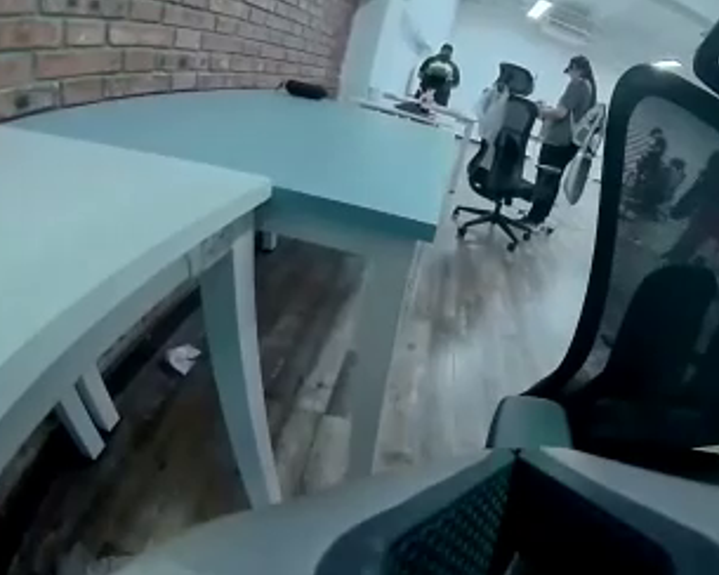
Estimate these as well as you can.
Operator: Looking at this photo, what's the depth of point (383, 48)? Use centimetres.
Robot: Maybe 218.3 cm.
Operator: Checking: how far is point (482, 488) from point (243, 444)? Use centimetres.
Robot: ~64.2 cm
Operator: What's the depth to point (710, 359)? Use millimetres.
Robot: I'd estimate 360 mm.
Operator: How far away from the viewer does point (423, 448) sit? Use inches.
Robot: It's roughly 39.7 in from the lens.
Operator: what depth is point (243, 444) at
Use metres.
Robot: Around 0.639 m.
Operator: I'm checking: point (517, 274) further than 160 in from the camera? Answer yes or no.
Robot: no
